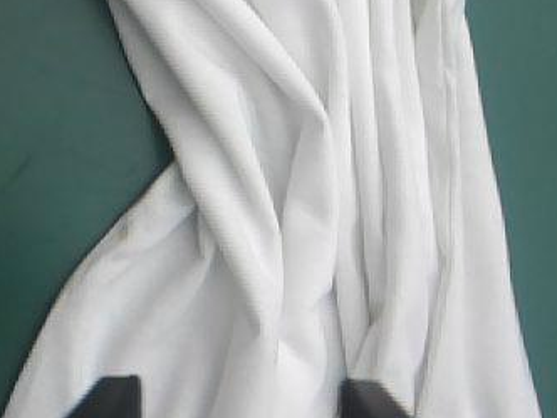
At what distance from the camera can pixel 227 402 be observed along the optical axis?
11.75 inches

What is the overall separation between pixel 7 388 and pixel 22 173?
7.3cm

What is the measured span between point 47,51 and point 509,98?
186 millimetres

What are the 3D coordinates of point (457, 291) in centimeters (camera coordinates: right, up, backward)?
(6.9, -3.2, -32.8)

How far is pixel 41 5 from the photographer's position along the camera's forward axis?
28.2 centimetres

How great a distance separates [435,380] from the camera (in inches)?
12.86

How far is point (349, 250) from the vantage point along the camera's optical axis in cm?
31.8

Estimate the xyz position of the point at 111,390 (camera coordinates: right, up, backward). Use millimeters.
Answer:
(-23, -25, -111)

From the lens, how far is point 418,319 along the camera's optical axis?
1.058 feet

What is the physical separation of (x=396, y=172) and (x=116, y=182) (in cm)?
10.4

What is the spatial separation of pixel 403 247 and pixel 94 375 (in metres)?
0.12

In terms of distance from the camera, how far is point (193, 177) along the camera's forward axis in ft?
0.96

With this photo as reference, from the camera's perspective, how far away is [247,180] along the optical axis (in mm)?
291

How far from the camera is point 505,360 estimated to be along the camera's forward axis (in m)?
0.34

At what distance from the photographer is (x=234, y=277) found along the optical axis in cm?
29.6

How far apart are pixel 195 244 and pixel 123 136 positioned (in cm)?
4.6

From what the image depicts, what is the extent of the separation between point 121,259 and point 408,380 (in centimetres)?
12.0

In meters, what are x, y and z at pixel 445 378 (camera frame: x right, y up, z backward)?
(0.065, -0.066, -0.328)
